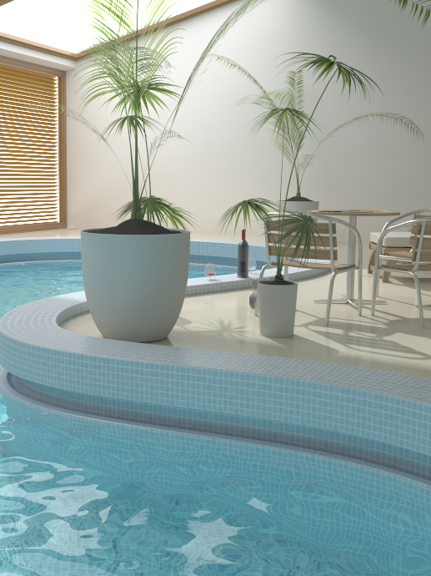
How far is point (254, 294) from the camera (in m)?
5.59
